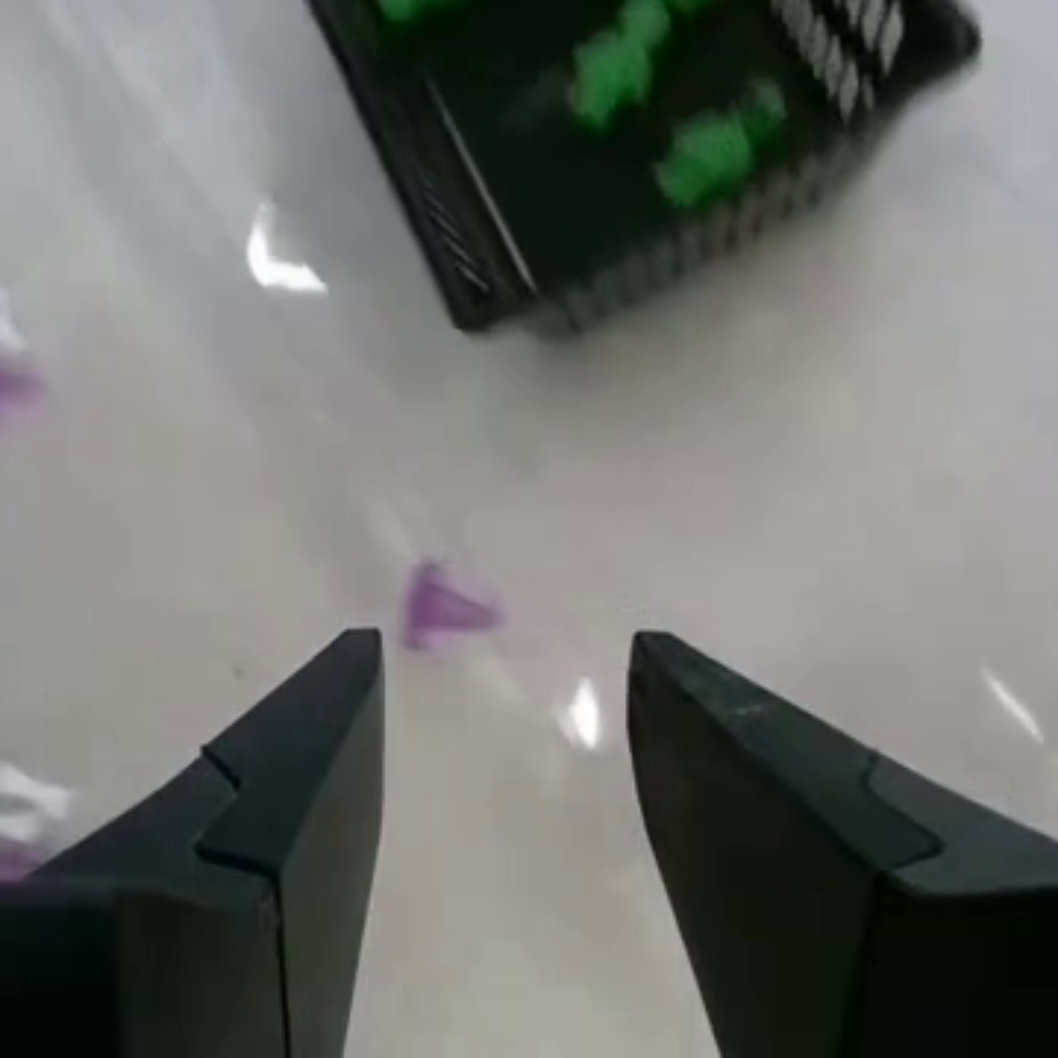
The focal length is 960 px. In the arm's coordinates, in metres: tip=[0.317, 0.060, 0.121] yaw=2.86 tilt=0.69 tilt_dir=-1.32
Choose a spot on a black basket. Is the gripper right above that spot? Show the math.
Black basket: at (556, 239)
Going straight down, the gripper lands at: (690, 707)
Error right in the picture ≈ -0.026 m
Error up in the picture ≈ 0.119 m
Picture right, in the arm's axes = (cos(yaw), sin(yaw)) = (cos(2.86), sin(2.86)) = (-0.961, 0.278)
Picture up, in the arm's axes = (-sin(yaw), cos(yaw)) = (-0.278, -0.961)
Move = error right × picture right + error up × picture up = -0.026 × (-0.961, 0.278) + 0.119 × (-0.278, -0.961) = (-0.008, -0.122) m
Goal = tip + move = (0.317, 0.060) + (-0.008, -0.122) = (0.309, -0.062) m
Distance to move = √((-0.008)² + (-0.122)²) = 0.122 m
Lined up (within 0.02 m)? 0.122 ≥ 0.02, so no
